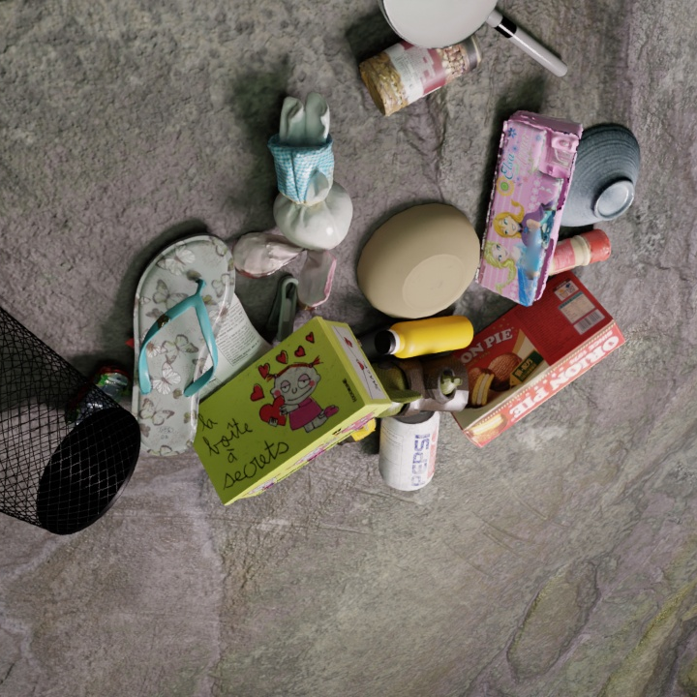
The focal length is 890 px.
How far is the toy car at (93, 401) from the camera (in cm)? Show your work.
Edge pixels: (68, 404), (129, 404)
Real size ≈ 6.9 cm
Size in pixels = 129 − 68 = 61 px
Depth = focal length × real size ÷ size in pixels = 890 × 6.9 ÷ 61 = 100.7 cm
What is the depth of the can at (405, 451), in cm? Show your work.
Edge pixels: (410, 415), (410, 491)
Real size ≈ 10.4 cm
Size in pixels = 491 − 415 = 76 px
Depth = focal length × real size ÷ size in pixels = 890 × 10.4 ÷ 76 = 121.8 cm
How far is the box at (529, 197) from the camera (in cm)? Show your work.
Edge pixels: (545, 116), (506, 298)
Real size ≈ 21.2 cm
Size in pixels = √((545 − 506)² + (298 − 116)²) = 186 px
Depth = focal length × real size ÷ size in pixels = 890 × 21.2 ÷ 186 = 101.4 cm
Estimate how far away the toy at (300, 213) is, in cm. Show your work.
Edge pixels: (319, 94), (259, 277)
Real size ≈ 19.3 cm
Size in pixels = √((319 − 259)² + (277 − 94)²) = 193 px
Depth = focal length × real size ÷ size in pixels = 890 × 19.3 ÷ 193 = 89.0 cm
